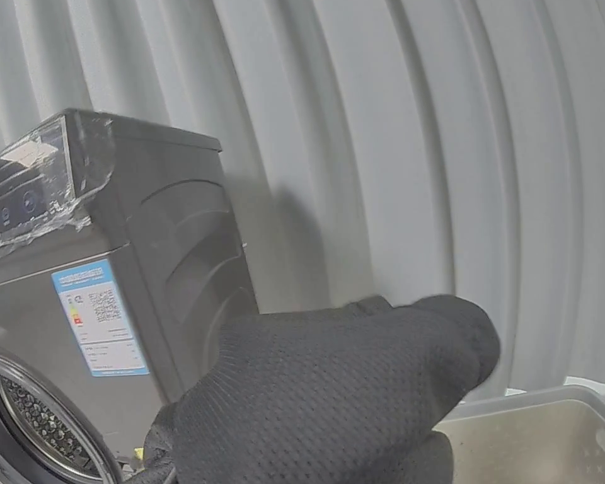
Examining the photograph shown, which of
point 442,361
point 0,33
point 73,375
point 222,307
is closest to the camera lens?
point 442,361

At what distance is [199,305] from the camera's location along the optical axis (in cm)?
37.7

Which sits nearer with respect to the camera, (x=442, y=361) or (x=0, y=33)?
(x=442, y=361)

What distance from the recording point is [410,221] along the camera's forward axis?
2.580 ft

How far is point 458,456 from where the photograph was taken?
0.505 m

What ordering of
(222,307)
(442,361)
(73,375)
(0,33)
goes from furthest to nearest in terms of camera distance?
(0,33) → (222,307) → (73,375) → (442,361)

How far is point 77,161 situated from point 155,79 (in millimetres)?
681

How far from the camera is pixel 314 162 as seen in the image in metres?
0.735

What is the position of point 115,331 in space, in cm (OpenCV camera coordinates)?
(-16.1, 7.8, 24.8)

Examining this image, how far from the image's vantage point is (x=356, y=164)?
826 mm

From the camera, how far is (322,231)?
76.2 centimetres

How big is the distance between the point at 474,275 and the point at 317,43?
26.71 inches

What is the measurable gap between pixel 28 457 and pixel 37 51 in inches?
40.53

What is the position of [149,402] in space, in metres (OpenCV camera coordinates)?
(-0.140, 0.152, 0.263)

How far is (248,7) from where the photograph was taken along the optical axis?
68.5 centimetres

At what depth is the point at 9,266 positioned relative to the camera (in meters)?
0.238

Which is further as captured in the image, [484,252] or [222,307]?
[484,252]

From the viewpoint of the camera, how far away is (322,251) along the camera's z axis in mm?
775

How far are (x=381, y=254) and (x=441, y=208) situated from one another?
186 millimetres

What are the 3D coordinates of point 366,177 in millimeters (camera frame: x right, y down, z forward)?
(158, -158, 823)

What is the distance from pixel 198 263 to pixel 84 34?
31.40 inches

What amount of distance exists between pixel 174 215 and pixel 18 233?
0.175m

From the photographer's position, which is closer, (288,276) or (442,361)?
(442,361)
